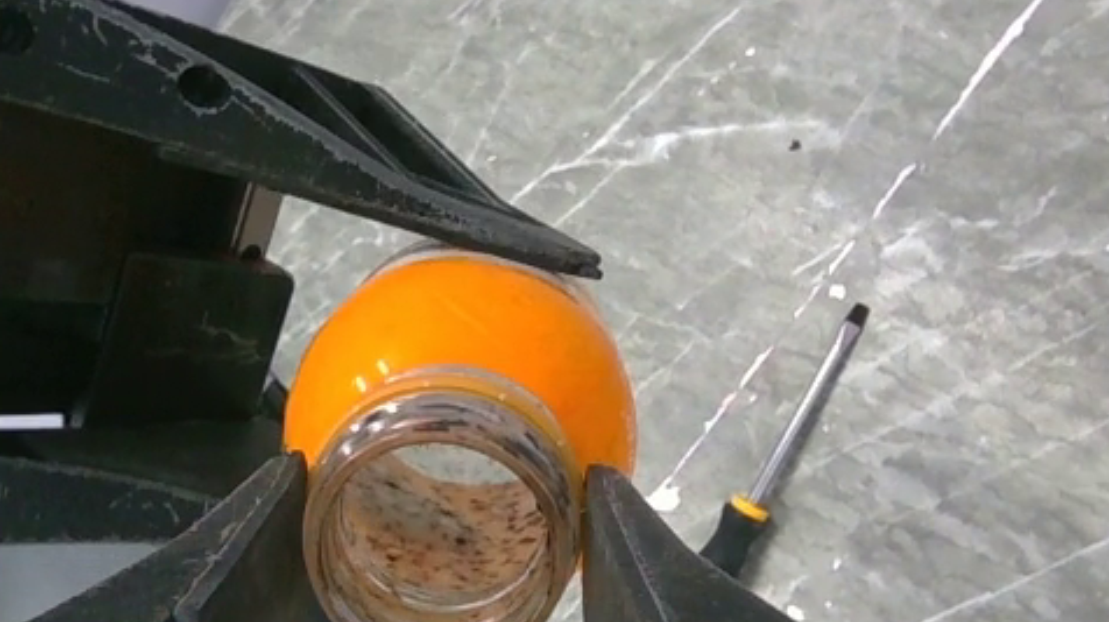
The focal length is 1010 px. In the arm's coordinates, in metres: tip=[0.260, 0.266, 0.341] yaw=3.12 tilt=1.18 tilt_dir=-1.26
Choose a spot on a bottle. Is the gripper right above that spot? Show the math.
Bottle: pixel (457, 411)
Going straight down, the gripper lands at: (463, 482)
Gap right in the picture ≈ 0.007 m
Gap up in the picture ≈ 0.009 m
Picture right, in the arm's axes = (cos(yaw), sin(yaw)) = (cos(3.12), sin(3.12)) = (-1.000, 0.022)
Picture up, in the arm's axes = (-sin(yaw), cos(yaw)) = (-0.022, -1.000)
Move = gap right · picture right + gap up · picture up = 0.007 · (-1.000, 0.022) + 0.009 · (-0.022, -1.000) = (-0.007, -0.009) m
Goal = tip + move = (0.260, 0.266) + (-0.007, -0.009) = (0.253, 0.257) m
Length of the move = √((-0.007)² + (-0.009)²) = 0.011 m
Lined up (within 0.02 m)? 0.011 < 0.02, so yes
